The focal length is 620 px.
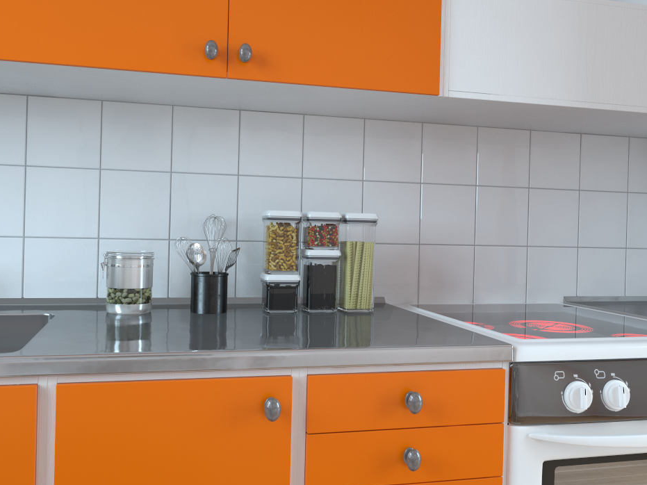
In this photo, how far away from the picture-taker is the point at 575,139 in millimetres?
2038

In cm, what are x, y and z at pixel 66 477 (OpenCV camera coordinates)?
(-42, 39, 100)

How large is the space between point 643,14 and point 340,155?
2.92ft

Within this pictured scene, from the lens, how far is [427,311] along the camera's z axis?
5.52ft

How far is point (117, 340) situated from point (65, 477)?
24cm

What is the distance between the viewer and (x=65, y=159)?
1.60m

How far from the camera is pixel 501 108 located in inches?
65.0

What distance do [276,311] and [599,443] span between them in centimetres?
76

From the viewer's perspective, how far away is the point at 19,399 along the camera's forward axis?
97 centimetres

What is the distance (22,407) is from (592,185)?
1801 mm

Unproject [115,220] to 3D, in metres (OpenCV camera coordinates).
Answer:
(-0.56, -0.06, 1.64)

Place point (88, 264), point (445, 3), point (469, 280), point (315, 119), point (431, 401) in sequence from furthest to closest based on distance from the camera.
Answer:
1. point (469, 280)
2. point (315, 119)
3. point (88, 264)
4. point (445, 3)
5. point (431, 401)

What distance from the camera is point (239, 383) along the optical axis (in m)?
1.07

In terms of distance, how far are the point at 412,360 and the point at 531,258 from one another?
99 cm

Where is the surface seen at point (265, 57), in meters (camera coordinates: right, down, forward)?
(-0.13, -0.42, 1.38)

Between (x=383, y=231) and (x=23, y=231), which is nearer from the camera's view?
(x=23, y=231)

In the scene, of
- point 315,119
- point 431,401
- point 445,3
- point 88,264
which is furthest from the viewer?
point 315,119

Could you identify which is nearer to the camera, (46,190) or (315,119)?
(46,190)

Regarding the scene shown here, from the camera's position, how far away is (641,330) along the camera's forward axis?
1465mm

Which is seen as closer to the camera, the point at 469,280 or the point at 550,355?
the point at 550,355

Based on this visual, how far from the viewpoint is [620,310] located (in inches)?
71.8

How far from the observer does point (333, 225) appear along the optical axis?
5.24ft

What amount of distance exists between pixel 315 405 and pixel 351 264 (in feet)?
1.83
